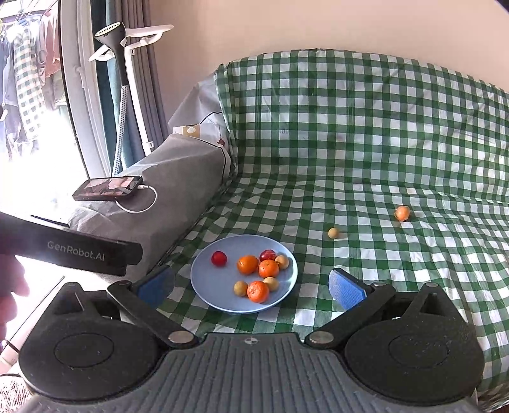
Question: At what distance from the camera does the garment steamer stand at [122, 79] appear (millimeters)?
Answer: Approximately 654mm.

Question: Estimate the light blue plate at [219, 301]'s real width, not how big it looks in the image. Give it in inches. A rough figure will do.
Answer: Approximately 7in.

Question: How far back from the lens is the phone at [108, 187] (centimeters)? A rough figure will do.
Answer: Approximately 41cm.

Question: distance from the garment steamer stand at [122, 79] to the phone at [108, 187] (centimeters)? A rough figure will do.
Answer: Approximately 52cm.

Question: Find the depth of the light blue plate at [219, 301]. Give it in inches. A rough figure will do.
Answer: Approximately 15in.

